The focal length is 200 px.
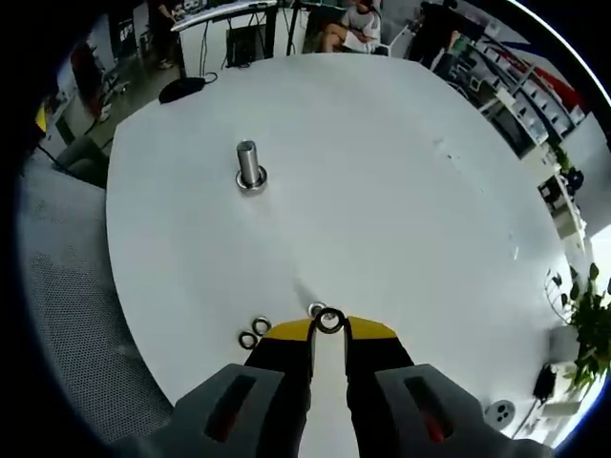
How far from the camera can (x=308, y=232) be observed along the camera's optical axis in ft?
0.70

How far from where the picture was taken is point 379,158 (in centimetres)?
27.5

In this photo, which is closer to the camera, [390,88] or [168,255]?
[168,255]

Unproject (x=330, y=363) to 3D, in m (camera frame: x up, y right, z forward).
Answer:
(-0.130, 0.011, 0.167)

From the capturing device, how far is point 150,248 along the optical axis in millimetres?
172

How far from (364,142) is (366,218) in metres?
0.13

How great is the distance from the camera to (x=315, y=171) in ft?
0.80

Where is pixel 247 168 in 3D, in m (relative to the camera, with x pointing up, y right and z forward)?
(0.061, -0.070, 0.183)

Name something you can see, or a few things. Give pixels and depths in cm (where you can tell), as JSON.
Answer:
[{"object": "small shiny metal ring washer", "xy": [329, 321]}, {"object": "smooth white round bench", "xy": [382, 172], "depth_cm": 26.5}]

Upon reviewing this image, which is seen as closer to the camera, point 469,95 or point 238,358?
point 238,358

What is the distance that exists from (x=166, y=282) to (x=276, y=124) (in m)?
0.26

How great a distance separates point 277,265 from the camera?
0.19 meters

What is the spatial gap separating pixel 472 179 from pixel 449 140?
0.345 feet

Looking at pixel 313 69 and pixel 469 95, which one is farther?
pixel 469 95

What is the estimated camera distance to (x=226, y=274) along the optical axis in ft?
0.59

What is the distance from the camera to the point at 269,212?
0.21m

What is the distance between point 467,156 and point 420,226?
282mm

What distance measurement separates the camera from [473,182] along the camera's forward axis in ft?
1.03
